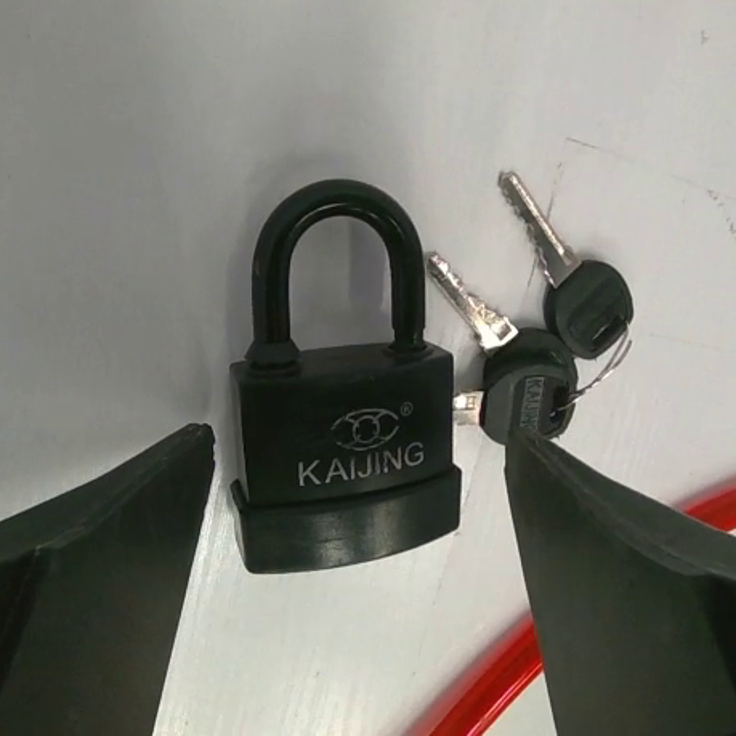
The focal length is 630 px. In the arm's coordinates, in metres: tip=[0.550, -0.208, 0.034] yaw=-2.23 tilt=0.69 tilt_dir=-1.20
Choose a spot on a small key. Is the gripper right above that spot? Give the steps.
Small key: pixel (589, 307)
Spot straight below the gripper: (355, 438)
Offset right in the picture ~ 0.076 m
Offset up in the picture ~ 0.024 m
Picture right, in the arm's axes = (cos(yaw), sin(yaw)) = (cos(-2.23), sin(-2.23)) = (-0.612, -0.790)
Picture up, in the arm's axes = (-sin(yaw), cos(yaw)) = (0.790, -0.612)
Move = offset right * picture right + offset up * picture up = 0.076 * (-0.612, -0.790) + 0.024 * (0.790, -0.612) = (-0.028, -0.075) m
New position = tip + move = (0.550, -0.208) + (-0.028, -0.075) = (0.522, -0.283) m
Length of the move = sqrt((-0.028)**2 + (-0.075)**2) = 0.080 m
Lined up (within 0.02 m)? 0.080 >= 0.02, so no
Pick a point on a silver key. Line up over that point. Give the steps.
Silver key: pixel (557, 258)
Spot straight below the gripper: (355, 438)
Offset right in the picture ~ 0.066 m
Offset up in the picture ~ 0.037 m
Picture right, in the arm's axes = (cos(yaw), sin(yaw)) = (cos(-2.23), sin(-2.23)) = (-0.612, -0.790)
Picture up, in the arm's axes = (-sin(yaw), cos(yaw)) = (0.790, -0.612)
Move = offset right * picture right + offset up * picture up = 0.066 * (-0.612, -0.790) + 0.037 * (0.790, -0.612) = (-0.011, -0.075) m
New position = tip + move = (0.550, -0.208) + (-0.011, -0.075) = (0.539, -0.283) m
Length of the move = sqrt((-0.011)**2 + (-0.075)**2) = 0.076 m
Lined up to begin with (within 0.02 m)? 0.076 >= 0.02, so no
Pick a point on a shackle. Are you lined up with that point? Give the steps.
Shackle: pixel (326, 199)
Spot straight below the gripper: (355, 438)
Offset right in the picture ~ -0.006 m
Offset up in the picture ~ 0.055 m
Picture right, in the arm's axes = (cos(yaw), sin(yaw)) = (cos(-2.23), sin(-2.23)) = (-0.612, -0.790)
Picture up, in the arm's axes = (-sin(yaw), cos(yaw)) = (0.790, -0.612)
Move = offset right * picture right + offset up * picture up = -0.006 * (-0.612, -0.790) + 0.055 * (0.790, -0.612) = (0.047, -0.029) m
New position = tip + move = (0.550, -0.208) + (0.047, -0.029) = (0.597, -0.237) m
Length of the move = sqrt(0.047**2 + (-0.029)**2) = 0.055 m
Lined up (within 0.02 m)? 0.055 >= 0.02, so no
